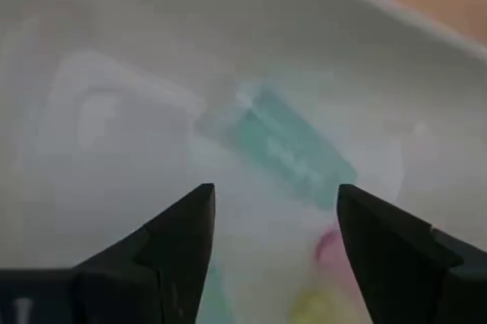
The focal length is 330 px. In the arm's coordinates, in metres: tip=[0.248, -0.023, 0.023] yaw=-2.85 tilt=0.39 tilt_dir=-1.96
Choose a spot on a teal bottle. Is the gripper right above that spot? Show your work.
Teal bottle: at (282, 145)
Where the gripper would land: (253, 175)
Error right in the image: about 0.014 m
Error up in the image: about 0.012 m
Image right, in the arm's axes = (cos(yaw), sin(yaw)) = (cos(-2.85), sin(-2.85)) = (-0.958, -0.287)
Image up, in the arm's axes = (-sin(yaw), cos(yaw)) = (0.287, -0.958)
Move = error right * image right + error up * image up = 0.014 * (-0.958, -0.287) + 0.012 * (0.287, -0.958) = (-0.010, -0.016) m
Goal = tip + move = (0.248, -0.023) + (-0.010, -0.016) = (0.238, -0.039) m
Length of the move = sqrt((-0.010)^2 + (-0.016)^2) = 0.019 m
Lined up (within 0.02 m)? 0.019 < 0.02, so yes
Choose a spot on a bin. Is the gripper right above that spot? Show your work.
Bin: at (130, 17)
Where the gripper would land: (253, 175)
Error right in the image: about -0.050 m
Error up in the image: about 0.064 m
Image right, in the arm's axes = (cos(yaw), sin(yaw)) = (cos(-2.85), sin(-2.85)) = (-0.958, -0.287)
Image up, in the arm's axes = (-sin(yaw), cos(yaw)) = (0.287, -0.958)
Move = error right * image right + error up * image up = -0.050 * (-0.958, -0.287) + 0.064 * (0.287, -0.958) = (0.066, -0.047) m
Goal = tip + move = (0.248, -0.023) + (0.066, -0.047) = (0.314, -0.070) m
Length of the move = sqrt(0.066^2 + (-0.047)^2) = 0.081 m
Lined up (within 0.02 m)? 0.081 >= 0.02, so no
